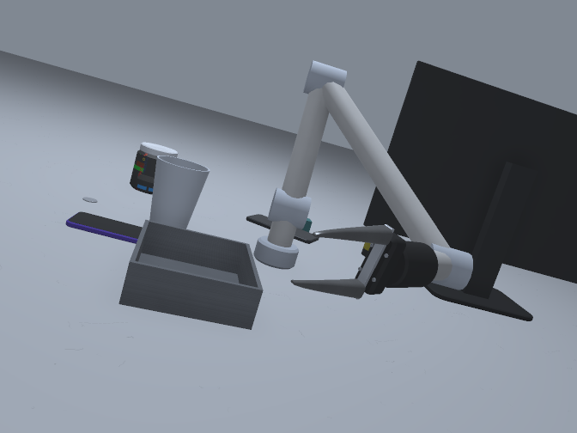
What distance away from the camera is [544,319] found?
107.8cm

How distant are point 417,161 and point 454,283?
0.327 metres

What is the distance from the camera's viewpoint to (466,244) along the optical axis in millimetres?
1056

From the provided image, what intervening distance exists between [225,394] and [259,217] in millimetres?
721

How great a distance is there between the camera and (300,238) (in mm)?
1112

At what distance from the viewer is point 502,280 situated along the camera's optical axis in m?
1.339

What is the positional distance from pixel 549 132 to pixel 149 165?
0.800m

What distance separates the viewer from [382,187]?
2.658 ft

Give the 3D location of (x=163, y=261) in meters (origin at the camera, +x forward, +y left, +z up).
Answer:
(0.751, 0.175, -0.063)

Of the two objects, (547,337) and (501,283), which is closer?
(547,337)

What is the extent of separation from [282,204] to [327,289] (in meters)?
0.290

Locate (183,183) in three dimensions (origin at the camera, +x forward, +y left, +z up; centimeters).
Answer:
(88.8, 17.4, 5.5)

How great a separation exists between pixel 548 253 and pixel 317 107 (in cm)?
58.4

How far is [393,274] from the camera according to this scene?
0.654m

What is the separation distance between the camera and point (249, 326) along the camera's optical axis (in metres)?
0.621

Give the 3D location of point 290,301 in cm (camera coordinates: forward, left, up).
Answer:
(74.9, -0.3, -12.0)

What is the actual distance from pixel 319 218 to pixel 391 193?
63.1cm

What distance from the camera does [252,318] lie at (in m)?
0.619

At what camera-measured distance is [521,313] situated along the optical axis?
102.8 cm
